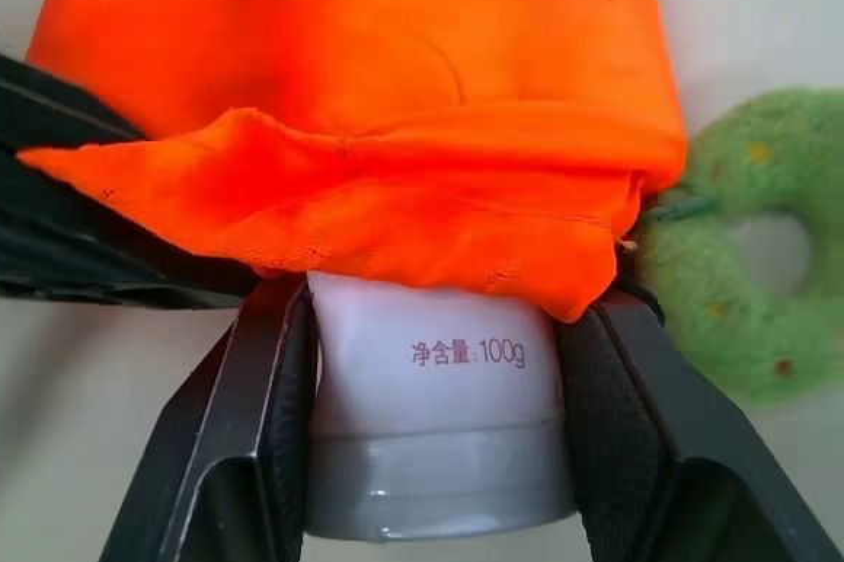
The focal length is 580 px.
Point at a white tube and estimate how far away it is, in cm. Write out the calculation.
Position in the image: (437, 417)
Edges: (315, 407), (563, 409)
Apparent span = √((563 - 315)² + (409 - 407)²) = 248 px
Real span ≈ 3.3 cm
Distance = focal length × real span / apparent span = 580 × 3.3 / 248 = 7.7 cm
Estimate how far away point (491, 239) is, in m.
0.07
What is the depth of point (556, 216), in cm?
7.4
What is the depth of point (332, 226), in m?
0.07
